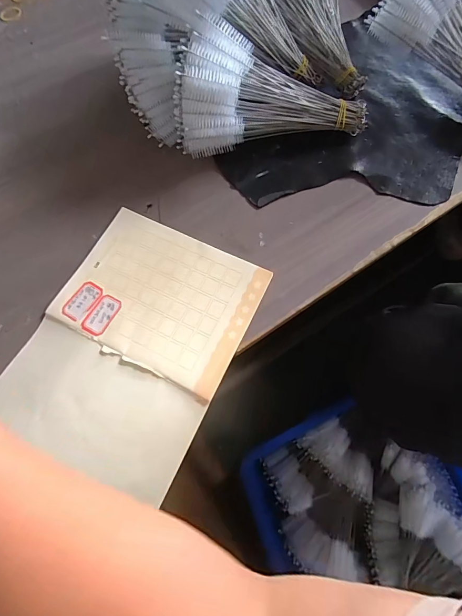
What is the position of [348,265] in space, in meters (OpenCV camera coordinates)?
(0.121, -0.045, 0.336)

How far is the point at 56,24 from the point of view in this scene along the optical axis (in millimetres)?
476

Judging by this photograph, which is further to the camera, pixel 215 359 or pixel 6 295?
pixel 6 295

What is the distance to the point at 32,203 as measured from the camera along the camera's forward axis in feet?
1.355

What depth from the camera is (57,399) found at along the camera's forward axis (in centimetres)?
35.6

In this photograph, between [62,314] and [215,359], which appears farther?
[62,314]

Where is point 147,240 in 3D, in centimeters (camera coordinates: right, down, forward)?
(-8.5, -7.6, 38.0)

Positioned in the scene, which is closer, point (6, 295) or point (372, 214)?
point (372, 214)

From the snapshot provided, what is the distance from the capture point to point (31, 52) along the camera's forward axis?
0.475 m

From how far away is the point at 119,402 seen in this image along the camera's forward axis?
1.142 ft

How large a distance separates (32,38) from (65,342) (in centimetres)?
45.8

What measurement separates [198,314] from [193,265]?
0.165 feet

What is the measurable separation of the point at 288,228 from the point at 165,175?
159 mm

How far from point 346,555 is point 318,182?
0.648 metres

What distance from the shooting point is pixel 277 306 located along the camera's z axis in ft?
1.116

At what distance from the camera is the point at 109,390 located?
0.352 m

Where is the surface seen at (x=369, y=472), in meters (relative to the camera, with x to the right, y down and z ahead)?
(0.276, 0.305, 0.718)

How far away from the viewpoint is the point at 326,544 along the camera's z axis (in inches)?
27.30

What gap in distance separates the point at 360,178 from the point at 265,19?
0.197 metres

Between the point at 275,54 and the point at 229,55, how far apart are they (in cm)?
8.0

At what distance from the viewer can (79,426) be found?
348 millimetres
